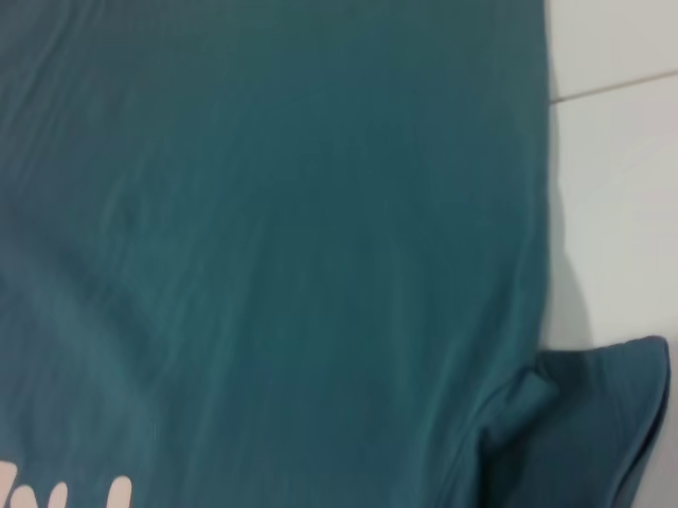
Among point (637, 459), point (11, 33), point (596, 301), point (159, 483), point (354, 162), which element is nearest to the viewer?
point (637, 459)

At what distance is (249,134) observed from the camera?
1.223 ft

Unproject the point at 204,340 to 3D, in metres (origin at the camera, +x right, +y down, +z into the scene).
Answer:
(-0.066, 0.040, 0.305)

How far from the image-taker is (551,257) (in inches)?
10.06

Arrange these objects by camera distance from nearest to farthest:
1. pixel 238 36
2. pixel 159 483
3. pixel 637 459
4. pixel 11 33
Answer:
pixel 637 459
pixel 159 483
pixel 238 36
pixel 11 33

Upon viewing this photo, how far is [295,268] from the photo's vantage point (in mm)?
306

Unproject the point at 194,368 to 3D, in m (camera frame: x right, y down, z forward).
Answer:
(-0.070, 0.052, 0.298)

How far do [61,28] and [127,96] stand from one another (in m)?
0.154

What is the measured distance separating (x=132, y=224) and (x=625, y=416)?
0.277 metres

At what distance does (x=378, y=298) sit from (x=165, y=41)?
0.296 m

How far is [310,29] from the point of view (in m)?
0.403

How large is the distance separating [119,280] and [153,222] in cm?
3.8

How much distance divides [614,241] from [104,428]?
239 millimetres

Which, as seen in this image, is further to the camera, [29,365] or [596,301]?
[29,365]

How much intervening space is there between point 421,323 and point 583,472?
3.22 inches

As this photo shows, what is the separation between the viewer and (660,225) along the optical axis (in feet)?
0.801

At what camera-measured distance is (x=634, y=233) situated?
0.810ft

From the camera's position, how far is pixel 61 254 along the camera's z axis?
0.384 metres

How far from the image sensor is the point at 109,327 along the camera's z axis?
13.19 inches

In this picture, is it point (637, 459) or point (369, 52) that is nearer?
point (637, 459)

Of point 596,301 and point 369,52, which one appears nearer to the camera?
point 596,301

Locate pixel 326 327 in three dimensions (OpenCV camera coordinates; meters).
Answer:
(-0.008, 0.031, 0.280)

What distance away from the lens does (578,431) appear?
0.215 meters
